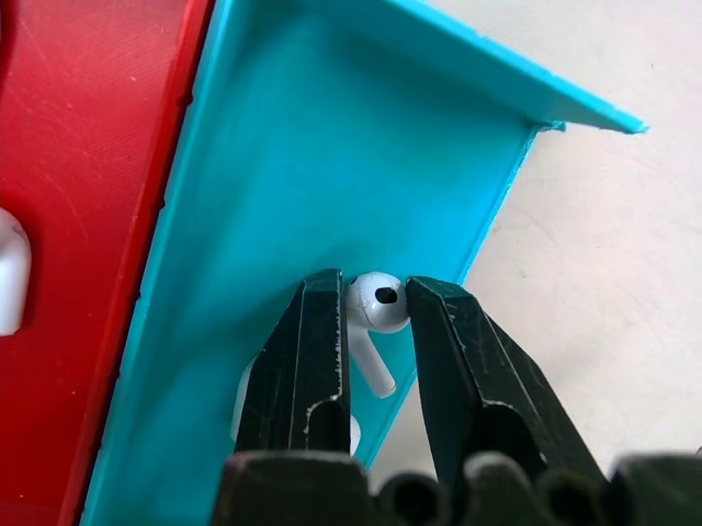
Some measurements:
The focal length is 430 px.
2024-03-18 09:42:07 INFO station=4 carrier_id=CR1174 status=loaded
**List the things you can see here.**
Black gripper jaws, white earbud, blue tray, red tray, other partly visible white objects, pale surface

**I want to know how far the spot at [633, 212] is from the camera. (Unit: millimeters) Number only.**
121

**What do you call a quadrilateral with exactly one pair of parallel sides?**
It is called a trapezoid, or a trapezium in British English.

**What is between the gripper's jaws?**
A white earbud

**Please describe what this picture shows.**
A black two-jaw gripper is positioned around a white earbud in a blue tray, next to a red tray with a partly visible white object in it, on a pale surface.

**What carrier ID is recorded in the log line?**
CR1174

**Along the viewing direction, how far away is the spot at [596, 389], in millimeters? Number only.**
141

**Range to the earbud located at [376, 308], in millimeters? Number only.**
96

